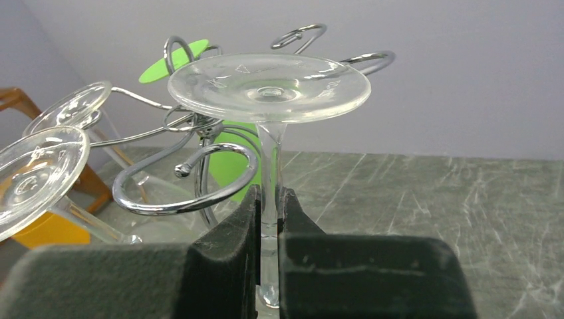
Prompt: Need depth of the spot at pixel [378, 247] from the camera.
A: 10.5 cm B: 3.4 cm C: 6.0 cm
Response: B

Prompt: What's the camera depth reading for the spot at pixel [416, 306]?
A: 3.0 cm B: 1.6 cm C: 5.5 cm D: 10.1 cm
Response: A

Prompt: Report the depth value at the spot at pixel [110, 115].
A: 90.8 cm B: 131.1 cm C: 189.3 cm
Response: A

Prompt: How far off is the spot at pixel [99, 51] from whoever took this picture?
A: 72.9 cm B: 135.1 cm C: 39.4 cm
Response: A

